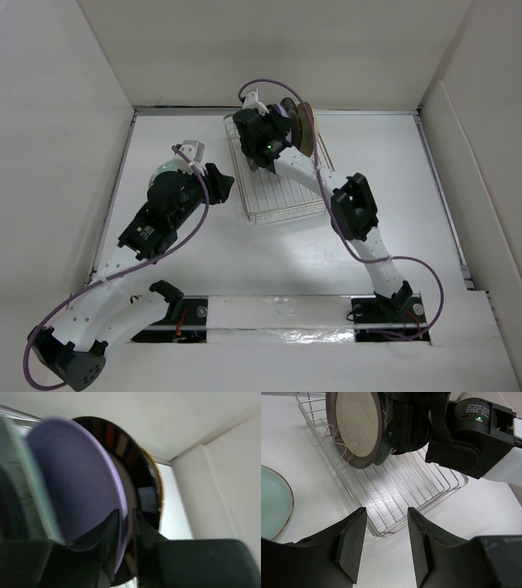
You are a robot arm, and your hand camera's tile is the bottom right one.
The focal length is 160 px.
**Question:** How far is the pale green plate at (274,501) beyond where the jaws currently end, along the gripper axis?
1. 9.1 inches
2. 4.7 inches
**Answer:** 2

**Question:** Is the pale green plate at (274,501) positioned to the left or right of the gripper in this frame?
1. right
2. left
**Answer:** 2

